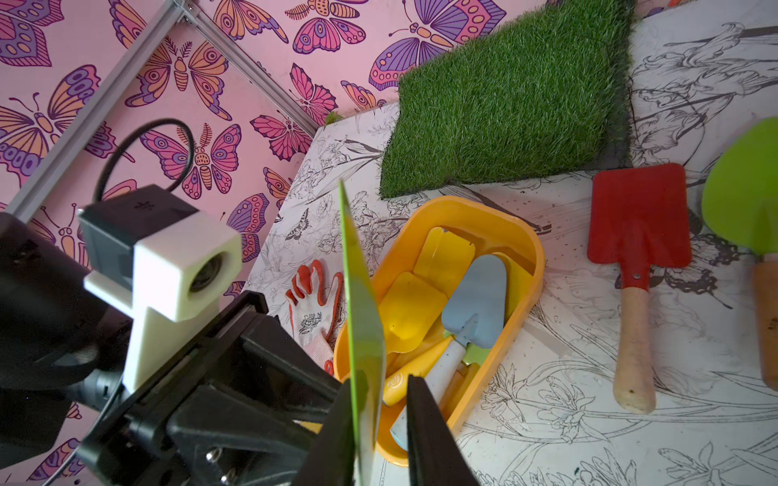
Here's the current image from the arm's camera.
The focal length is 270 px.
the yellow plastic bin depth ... 30.7 cm.
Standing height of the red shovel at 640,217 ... 4.5 cm.
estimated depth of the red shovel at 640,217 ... 24.8 cm.
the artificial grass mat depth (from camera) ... 34.6 cm.
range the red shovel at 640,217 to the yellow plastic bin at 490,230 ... 12.7 cm.
